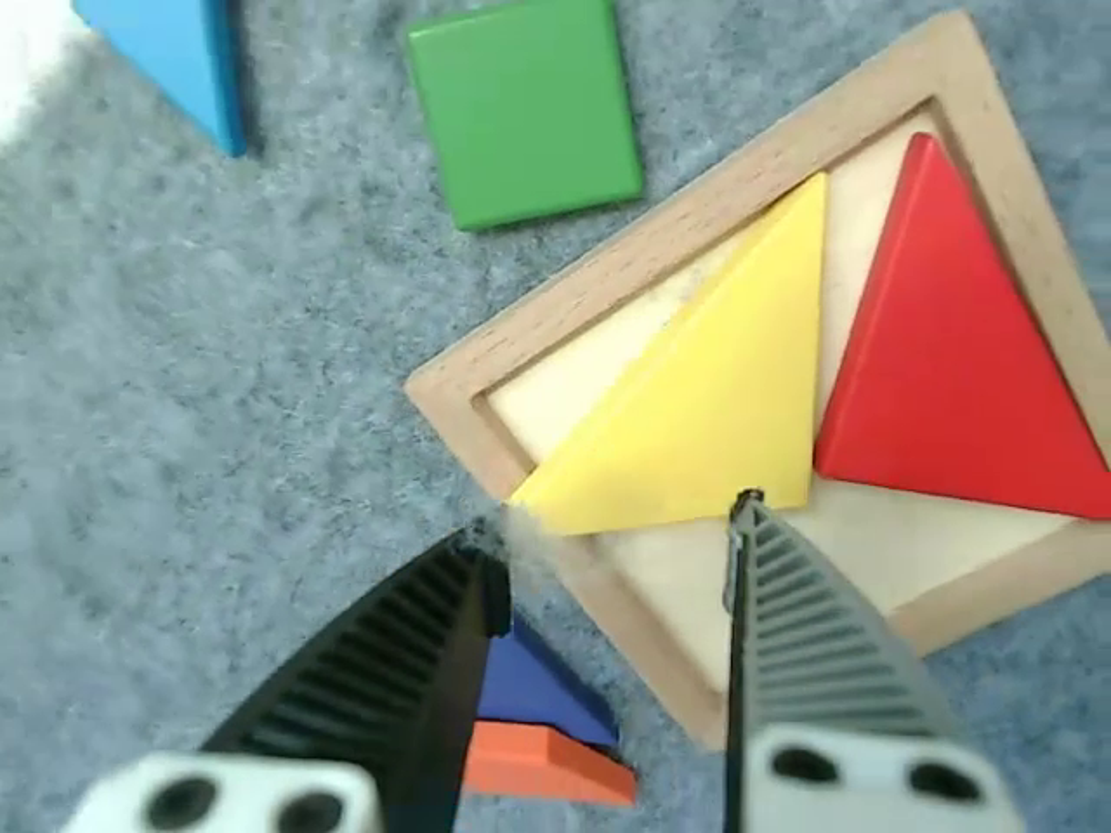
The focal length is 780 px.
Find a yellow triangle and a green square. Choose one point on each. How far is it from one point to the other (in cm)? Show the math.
Yellow triangle: pixel (712, 398), depth ≈ 15.2 cm
Green square: pixel (519, 110), depth ≈ 13.5 cm
Difference across the image ≈ 6.1 cm
Depth difference = 15.2 − 13.5 = 1.7 cm
Total distance = √(difference across the image² + depth difference²) = √(6.1² + 1.7²) = 6.3 cm
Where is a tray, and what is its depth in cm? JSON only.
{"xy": [695, 210], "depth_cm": 14.0}
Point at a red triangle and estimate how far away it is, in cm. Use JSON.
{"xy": [945, 346], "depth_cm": 15.0}
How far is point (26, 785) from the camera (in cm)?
21.8
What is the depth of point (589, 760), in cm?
19.5
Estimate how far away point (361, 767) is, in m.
0.080
